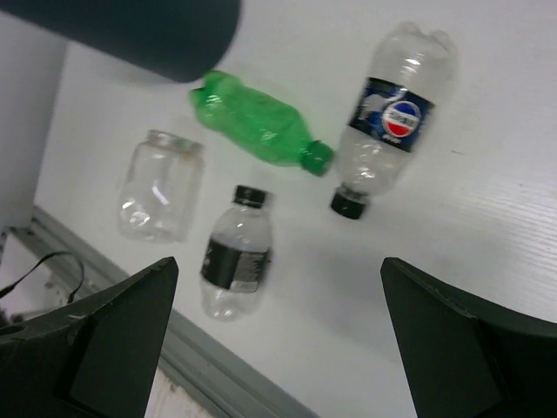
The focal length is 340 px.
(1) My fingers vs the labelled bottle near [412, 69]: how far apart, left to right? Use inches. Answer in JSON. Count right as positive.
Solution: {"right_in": 3.8}
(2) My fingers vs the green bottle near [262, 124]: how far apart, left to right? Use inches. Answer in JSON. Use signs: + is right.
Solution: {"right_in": -0.6}
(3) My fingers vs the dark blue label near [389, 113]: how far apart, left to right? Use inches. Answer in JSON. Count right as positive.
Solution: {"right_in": 3.3}
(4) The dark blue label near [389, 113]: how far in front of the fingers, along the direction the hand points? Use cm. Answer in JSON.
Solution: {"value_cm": 14.1}
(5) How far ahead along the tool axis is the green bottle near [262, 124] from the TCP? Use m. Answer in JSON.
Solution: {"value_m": 0.200}
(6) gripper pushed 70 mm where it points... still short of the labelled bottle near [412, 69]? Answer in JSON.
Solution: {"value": true}
